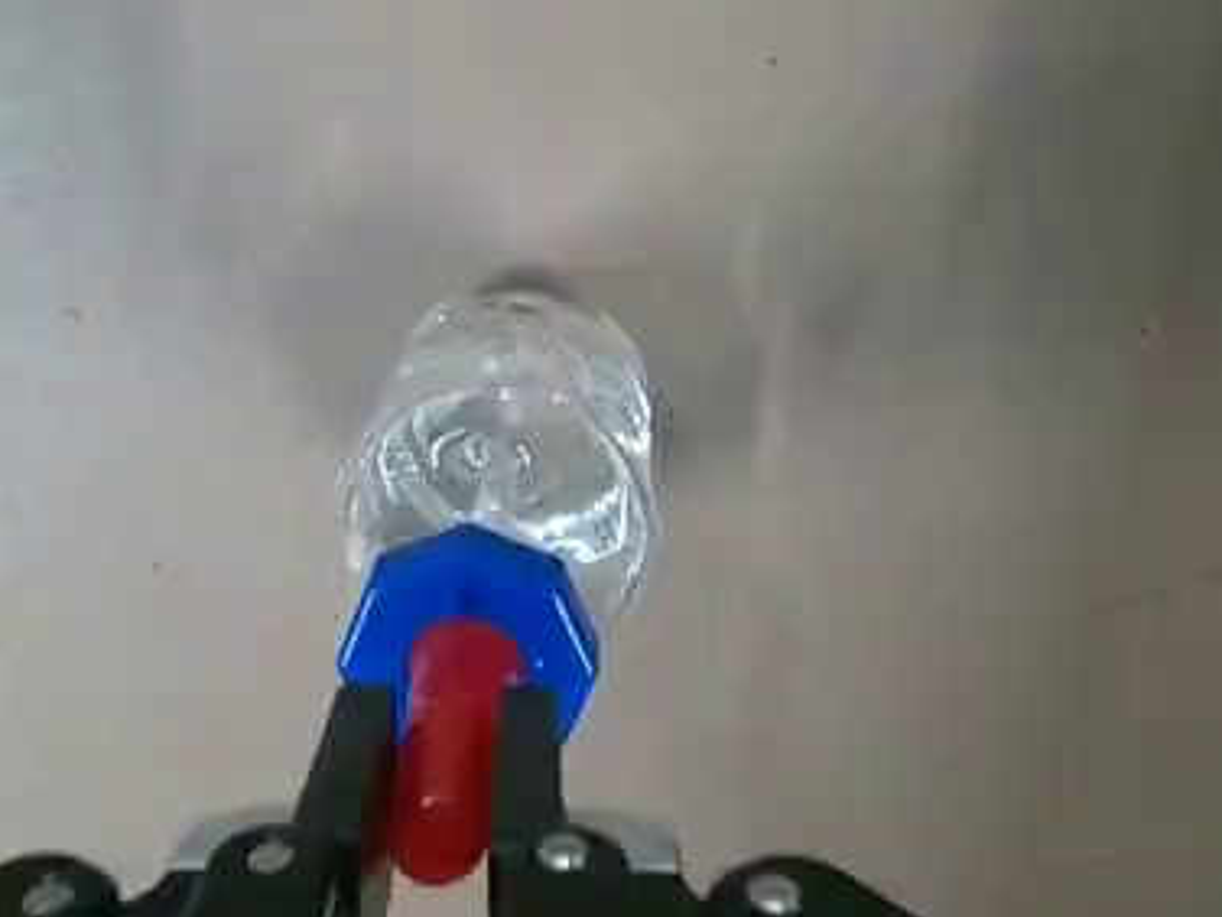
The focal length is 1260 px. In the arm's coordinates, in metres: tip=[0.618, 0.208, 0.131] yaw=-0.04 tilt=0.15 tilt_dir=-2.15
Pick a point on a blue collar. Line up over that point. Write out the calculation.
Blue collar: pixel (472, 593)
Spot straight below the gripper: (452, 748)
Error right in the image ≈ 0.001 m
Error up in the image ≈ 0.010 m
Image right, in the arm's axes = (cos(yaw), sin(yaw)) = (cos(-0.04), sin(-0.04)) = (0.999, -0.040)
Image up, in the arm's axes = (-sin(yaw), cos(yaw)) = (0.040, 0.999)
Move = error right * image right + error up * image up = 0.001 * (0.999, -0.040) + 0.010 * (0.040, 0.999) = (0.001, 0.010) m
New position = tip + move = (0.618, 0.208) + (0.001, 0.010) = (0.619, 0.218) m
Distance to move = sqrt(0.001^2 + 0.010^2) = 0.010 m
Lined up already (within 0.02 m)? 0.010 < 0.02, so yes
